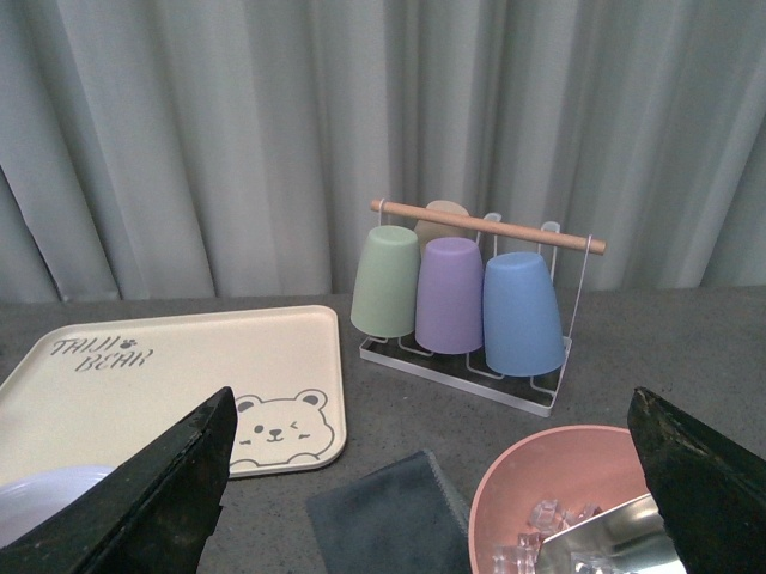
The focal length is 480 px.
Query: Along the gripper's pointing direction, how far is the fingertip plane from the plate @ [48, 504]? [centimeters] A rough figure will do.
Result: 17 centimeters
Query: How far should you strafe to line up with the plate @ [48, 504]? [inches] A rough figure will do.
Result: left by 11 inches
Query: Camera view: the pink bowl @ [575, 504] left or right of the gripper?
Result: right
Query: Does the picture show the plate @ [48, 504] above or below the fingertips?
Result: below
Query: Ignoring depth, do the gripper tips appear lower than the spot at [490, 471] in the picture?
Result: no
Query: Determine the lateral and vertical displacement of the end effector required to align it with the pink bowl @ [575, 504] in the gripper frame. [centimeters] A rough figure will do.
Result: right by 14 centimeters, down by 26 centimeters
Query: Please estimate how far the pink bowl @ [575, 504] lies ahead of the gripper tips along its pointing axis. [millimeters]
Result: 163 millimeters
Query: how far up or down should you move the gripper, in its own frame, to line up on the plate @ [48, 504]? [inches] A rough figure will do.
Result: down by 11 inches
